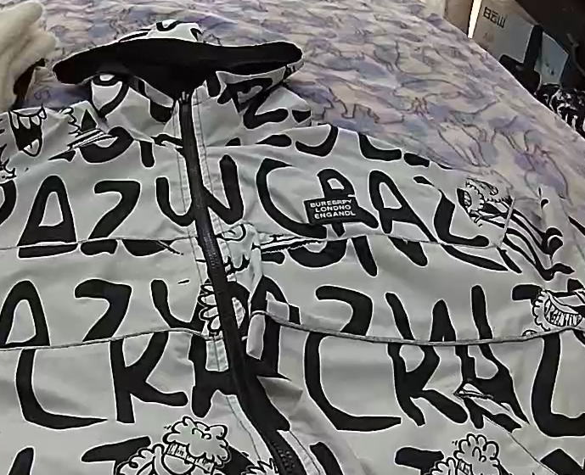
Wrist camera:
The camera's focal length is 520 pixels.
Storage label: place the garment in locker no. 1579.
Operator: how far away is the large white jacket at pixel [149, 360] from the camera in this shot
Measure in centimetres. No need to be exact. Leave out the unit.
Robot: 31
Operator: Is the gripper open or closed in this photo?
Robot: The gripper cannot be seen in this photo, so its state cannot be determined.
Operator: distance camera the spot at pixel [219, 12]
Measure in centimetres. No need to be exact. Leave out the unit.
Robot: 85
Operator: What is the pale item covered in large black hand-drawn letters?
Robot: It is a jacket with a high collar.
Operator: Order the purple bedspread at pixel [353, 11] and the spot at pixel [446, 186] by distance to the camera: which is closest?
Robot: spot at pixel [446, 186]
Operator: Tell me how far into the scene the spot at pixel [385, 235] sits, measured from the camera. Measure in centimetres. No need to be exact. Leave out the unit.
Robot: 45
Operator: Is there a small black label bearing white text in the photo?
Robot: Yes, there is.
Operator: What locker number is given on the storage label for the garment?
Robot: Locker no. 1579.
